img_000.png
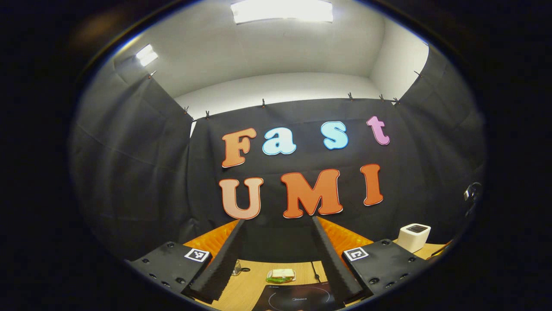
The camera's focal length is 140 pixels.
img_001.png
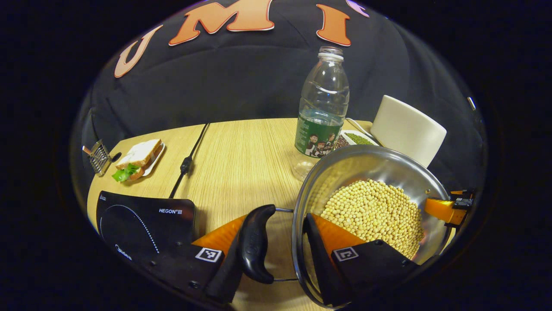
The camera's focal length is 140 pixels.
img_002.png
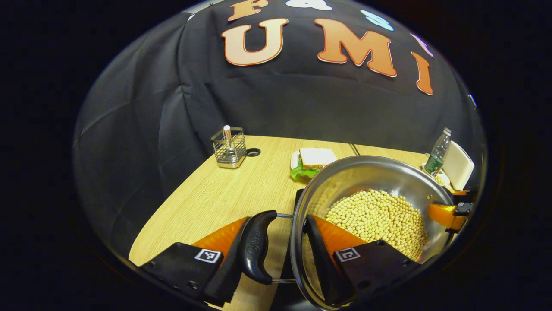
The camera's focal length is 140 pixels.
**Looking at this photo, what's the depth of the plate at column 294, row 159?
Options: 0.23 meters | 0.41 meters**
0.41 meters

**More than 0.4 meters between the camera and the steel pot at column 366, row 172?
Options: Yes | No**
No

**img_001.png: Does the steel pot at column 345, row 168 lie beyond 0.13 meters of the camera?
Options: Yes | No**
Yes

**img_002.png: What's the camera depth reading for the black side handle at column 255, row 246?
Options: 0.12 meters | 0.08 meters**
0.08 meters

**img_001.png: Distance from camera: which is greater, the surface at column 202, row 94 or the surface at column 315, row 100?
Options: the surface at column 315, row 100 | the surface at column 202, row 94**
the surface at column 202, row 94

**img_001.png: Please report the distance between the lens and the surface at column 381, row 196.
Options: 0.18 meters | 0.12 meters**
0.18 meters

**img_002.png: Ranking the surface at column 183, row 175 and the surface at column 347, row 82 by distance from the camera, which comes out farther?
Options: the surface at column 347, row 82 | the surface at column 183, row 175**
the surface at column 183, row 175

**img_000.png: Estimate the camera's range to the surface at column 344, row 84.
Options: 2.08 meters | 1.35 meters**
2.08 meters

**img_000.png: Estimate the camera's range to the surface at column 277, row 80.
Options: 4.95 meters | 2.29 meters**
2.29 meters

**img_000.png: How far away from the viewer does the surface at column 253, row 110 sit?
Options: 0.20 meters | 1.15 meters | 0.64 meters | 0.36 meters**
1.15 meters

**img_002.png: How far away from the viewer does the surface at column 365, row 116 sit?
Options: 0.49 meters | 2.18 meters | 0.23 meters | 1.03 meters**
0.49 meters

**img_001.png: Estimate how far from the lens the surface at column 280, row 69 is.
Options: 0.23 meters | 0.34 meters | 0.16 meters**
0.34 meters

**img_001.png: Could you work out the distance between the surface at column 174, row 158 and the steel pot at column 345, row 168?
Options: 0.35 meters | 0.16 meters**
0.35 meters

